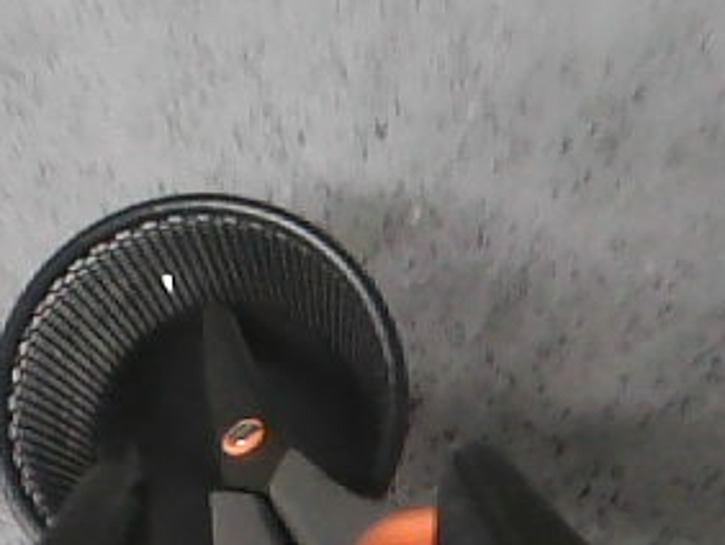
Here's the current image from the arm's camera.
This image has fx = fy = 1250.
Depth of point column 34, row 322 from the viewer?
Depth: 27.1 centimetres.
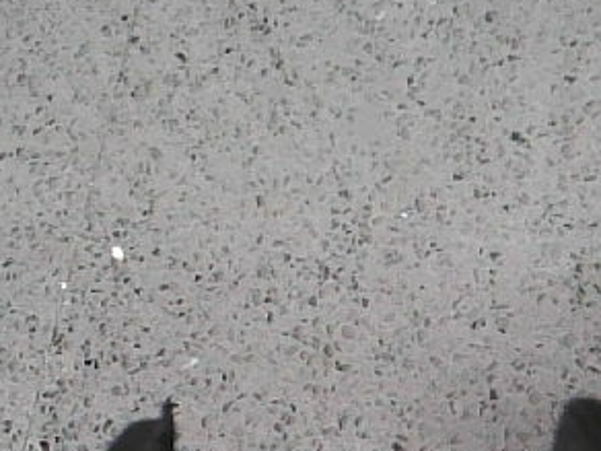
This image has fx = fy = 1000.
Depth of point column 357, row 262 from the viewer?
Depth: 27.1 centimetres.
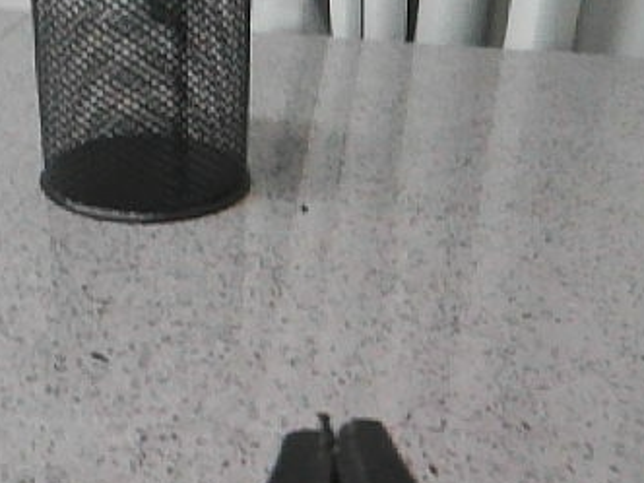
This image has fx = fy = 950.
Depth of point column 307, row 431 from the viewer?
Depth: 11.1 centimetres.
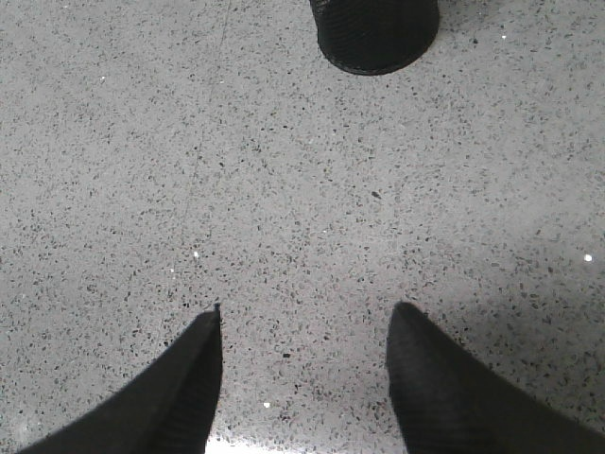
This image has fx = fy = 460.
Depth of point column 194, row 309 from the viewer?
Depth: 27.7 centimetres.
